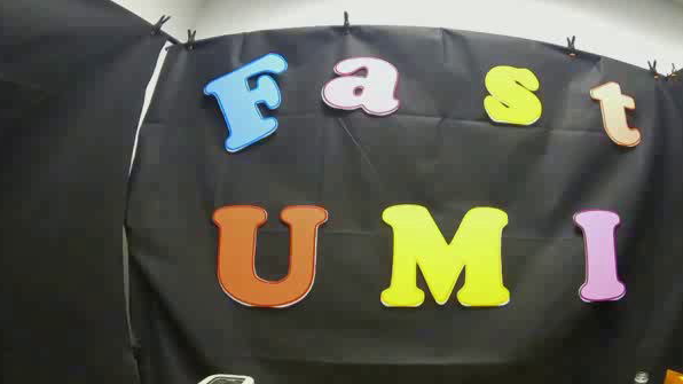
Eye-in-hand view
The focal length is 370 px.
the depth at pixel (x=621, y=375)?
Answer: roughly 65.5 centimeters
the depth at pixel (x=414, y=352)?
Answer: roughly 78.3 centimeters
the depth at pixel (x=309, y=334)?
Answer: roughly 82.1 centimeters
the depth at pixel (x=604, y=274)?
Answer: roughly 76.0 centimeters
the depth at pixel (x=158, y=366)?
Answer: roughly 78.6 centimeters
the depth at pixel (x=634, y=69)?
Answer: roughly 96.4 centimeters
